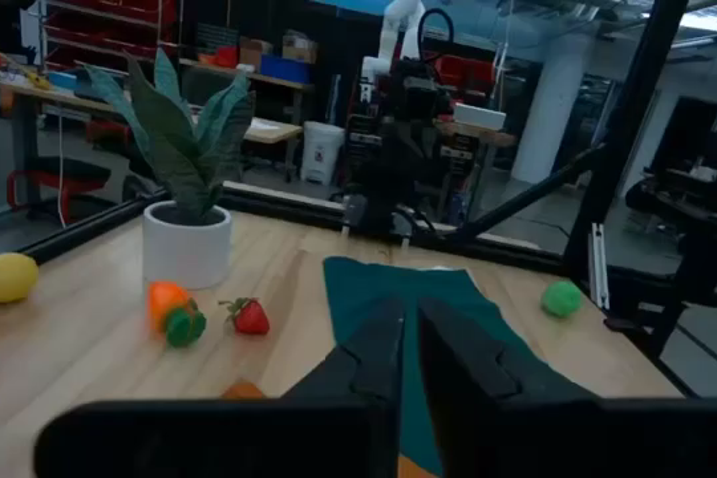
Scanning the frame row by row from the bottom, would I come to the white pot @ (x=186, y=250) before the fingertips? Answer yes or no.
No.
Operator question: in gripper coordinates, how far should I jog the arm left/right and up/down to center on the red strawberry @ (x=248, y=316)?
12.9 cm left / 15.3 cm down.
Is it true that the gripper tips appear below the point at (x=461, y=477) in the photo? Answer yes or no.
No.
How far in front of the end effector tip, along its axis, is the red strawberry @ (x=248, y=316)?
Approx. 27.0 cm.
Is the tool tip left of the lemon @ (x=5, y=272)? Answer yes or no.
No.
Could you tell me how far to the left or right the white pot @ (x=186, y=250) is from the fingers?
21.0 cm left.
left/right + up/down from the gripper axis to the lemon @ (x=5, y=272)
33.9 cm left / 10.0 cm down.
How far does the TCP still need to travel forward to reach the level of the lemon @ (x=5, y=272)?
Approx. 25.3 cm.
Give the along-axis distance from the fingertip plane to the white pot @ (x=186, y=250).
Approx. 33.5 cm.
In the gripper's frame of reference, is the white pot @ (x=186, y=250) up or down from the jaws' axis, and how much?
10.9 cm down.
